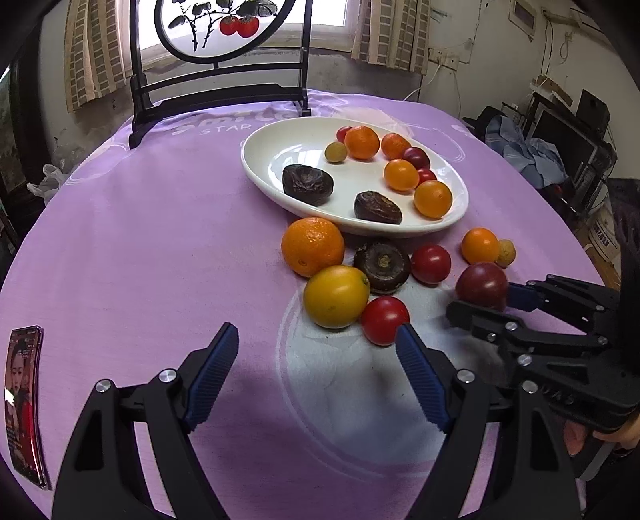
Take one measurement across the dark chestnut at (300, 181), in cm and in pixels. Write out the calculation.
True size ≈ 4.6 cm
Opposite edges: (282, 175), (332, 192)
Size in the image = √((332 - 282)² + (192 - 175)²) = 53 px
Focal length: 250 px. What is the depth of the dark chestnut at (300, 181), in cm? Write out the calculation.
Depth = focal length · true size / size in the image = 250 · 4.6 / 53 = 21.7 cm
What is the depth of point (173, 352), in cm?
13.1
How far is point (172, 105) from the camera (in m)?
0.362
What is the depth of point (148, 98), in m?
0.347
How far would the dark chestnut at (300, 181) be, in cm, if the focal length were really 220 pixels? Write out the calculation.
Depth = focal length · true size / size in the image = 220 · 4.6 / 53 = 19.1 cm
